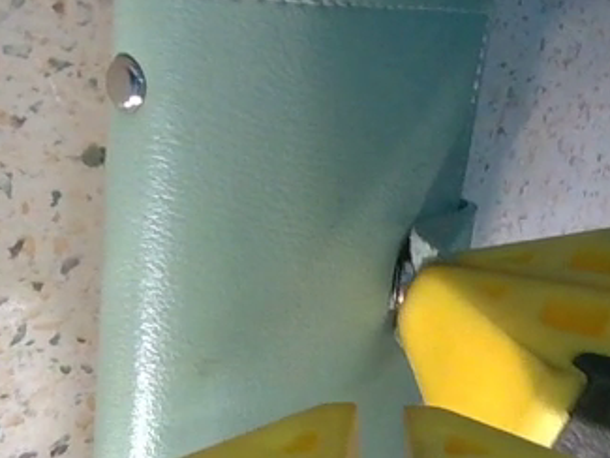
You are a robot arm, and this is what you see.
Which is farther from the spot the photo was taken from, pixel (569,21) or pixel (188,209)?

pixel (569,21)

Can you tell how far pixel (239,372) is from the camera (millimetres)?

117

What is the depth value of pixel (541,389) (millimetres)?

97

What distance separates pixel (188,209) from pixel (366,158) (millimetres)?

33

